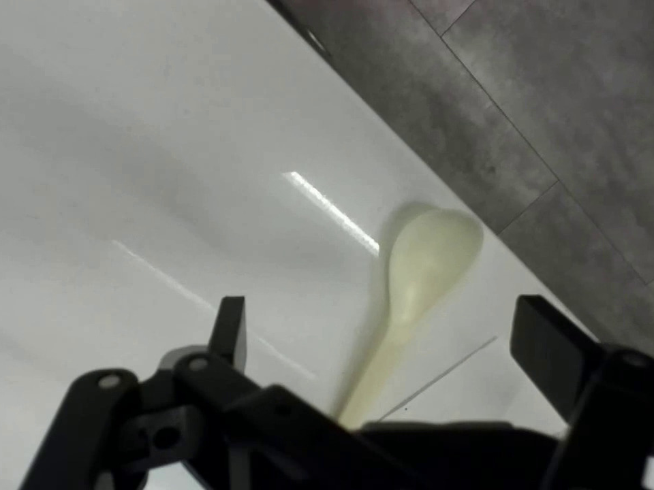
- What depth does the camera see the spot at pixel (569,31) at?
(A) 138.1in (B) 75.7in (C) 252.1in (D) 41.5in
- (D)
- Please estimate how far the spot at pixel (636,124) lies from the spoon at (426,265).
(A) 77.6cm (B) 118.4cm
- (B)
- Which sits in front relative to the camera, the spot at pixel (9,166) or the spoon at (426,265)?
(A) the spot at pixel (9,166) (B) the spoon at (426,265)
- (A)
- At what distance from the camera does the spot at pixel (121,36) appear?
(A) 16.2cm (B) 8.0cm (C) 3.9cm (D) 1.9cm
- (A)
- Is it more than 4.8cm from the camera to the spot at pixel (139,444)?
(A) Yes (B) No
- (A)
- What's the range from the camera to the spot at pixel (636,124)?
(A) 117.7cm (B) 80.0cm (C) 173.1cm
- (A)
